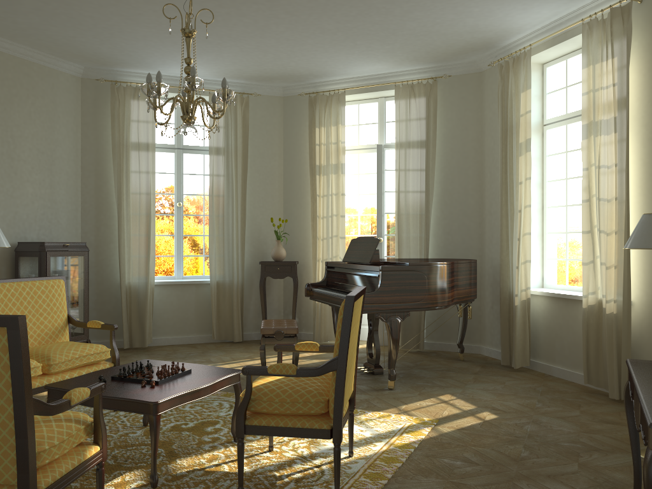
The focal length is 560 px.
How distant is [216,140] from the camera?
25.2 ft

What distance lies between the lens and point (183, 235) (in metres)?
7.97

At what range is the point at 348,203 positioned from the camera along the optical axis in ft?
26.5

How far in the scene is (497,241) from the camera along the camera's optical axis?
669cm

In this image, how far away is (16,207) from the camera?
6.42 m

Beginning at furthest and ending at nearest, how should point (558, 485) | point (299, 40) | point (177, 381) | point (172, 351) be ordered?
point (172, 351), point (299, 40), point (177, 381), point (558, 485)

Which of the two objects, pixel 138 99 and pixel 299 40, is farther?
pixel 138 99

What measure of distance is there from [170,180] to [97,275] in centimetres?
163

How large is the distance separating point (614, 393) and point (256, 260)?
4.81m

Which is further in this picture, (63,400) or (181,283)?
(181,283)

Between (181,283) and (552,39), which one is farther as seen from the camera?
(181,283)

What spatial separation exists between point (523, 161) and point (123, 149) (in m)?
4.88

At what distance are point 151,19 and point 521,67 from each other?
3.87 m

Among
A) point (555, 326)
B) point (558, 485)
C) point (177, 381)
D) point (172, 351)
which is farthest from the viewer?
point (172, 351)

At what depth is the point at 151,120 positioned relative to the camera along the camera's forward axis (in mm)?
7365

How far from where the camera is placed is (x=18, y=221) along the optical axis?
644cm

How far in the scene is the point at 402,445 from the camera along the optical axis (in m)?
3.79

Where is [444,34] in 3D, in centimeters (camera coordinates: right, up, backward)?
(126, 225, -605)

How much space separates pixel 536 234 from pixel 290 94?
12.9 feet

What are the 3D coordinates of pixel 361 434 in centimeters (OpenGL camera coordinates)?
(25, -135, -400)

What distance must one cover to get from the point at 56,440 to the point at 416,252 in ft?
17.6

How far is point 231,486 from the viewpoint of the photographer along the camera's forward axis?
3136mm

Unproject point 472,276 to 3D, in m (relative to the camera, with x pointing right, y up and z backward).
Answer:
(1.60, -0.34, -6.14)
